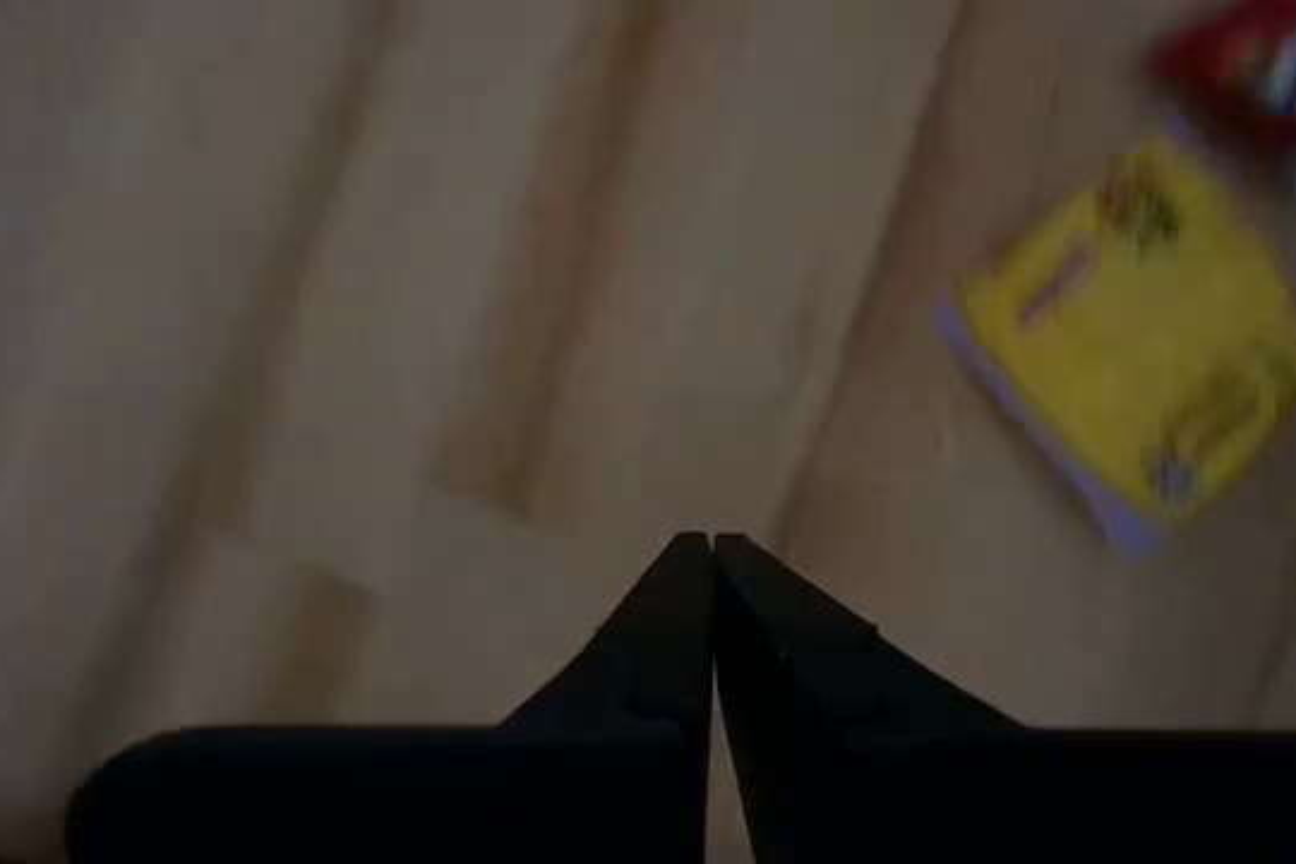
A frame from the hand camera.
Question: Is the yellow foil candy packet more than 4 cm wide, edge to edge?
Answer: Yes.

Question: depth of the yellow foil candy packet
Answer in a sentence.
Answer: The distance between the lens and the yellow foil candy packet is 19.3 cm.

